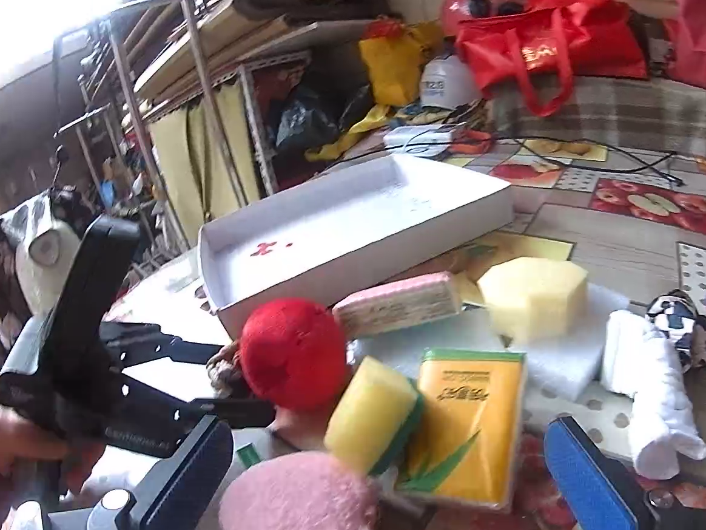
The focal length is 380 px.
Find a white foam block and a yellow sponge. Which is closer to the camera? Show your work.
White foam block: at (566, 363), depth ~ 18.9 cm
Yellow sponge: at (373, 420), depth ~ 14.3 cm
Depths: 14.3 < 18.9
Answer: yellow sponge
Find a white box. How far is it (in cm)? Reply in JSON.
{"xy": [336, 234], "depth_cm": 41.7}
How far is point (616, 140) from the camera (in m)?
0.592
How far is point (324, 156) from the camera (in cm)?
121.0
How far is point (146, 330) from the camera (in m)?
0.230
